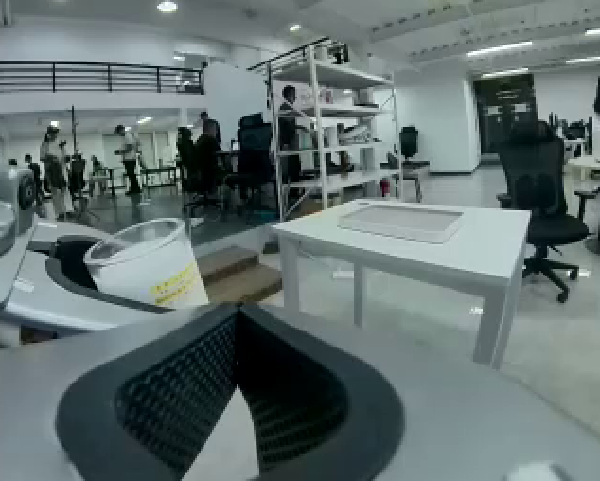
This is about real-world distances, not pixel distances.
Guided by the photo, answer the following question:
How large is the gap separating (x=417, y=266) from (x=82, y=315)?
744 millimetres

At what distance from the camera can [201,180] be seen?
11.447ft

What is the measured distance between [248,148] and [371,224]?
2.45 m

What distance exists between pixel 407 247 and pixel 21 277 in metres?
0.85

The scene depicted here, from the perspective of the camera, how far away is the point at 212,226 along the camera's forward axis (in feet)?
10.73

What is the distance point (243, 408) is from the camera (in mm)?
1183

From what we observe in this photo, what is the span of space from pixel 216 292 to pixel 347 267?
3.617 feet

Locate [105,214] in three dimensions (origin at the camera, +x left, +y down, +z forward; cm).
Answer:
(312.4, -30.0, 395.7)

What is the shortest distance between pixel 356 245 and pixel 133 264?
2.682 feet

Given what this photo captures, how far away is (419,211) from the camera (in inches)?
43.58

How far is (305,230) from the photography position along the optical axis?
1113mm

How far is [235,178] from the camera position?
331.6cm

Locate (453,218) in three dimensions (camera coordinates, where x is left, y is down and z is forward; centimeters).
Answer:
(-52.8, -5.8, 95.8)

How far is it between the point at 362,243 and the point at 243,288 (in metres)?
1.18

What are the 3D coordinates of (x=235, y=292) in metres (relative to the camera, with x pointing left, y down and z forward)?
(0.408, 0.346, 1.846)

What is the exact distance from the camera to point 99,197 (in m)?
5.06

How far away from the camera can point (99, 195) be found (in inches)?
203.87

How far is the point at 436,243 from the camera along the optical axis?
2.708ft
